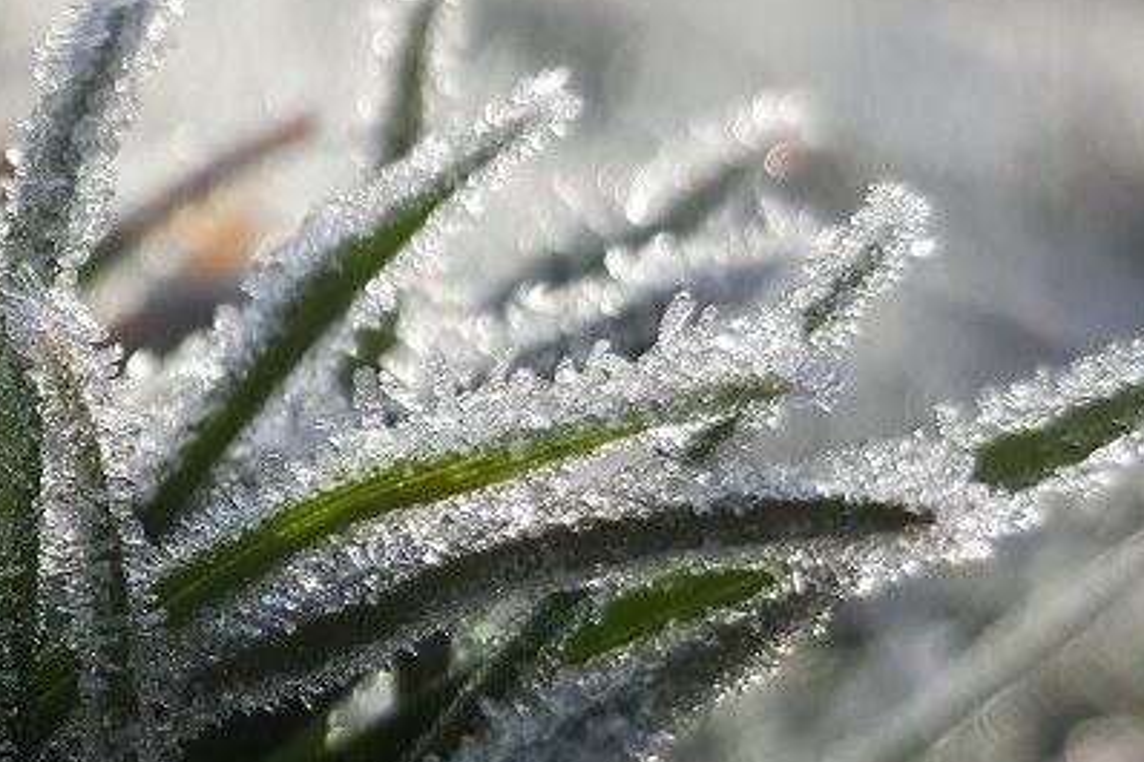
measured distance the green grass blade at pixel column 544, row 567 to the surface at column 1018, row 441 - 26 millimetres
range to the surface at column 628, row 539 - 160 millimetres
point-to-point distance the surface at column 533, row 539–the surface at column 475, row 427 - 7 millimetres
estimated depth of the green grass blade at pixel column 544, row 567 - 162 millimetres
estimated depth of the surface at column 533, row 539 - 162 millimetres
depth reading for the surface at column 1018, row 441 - 172 millimetres
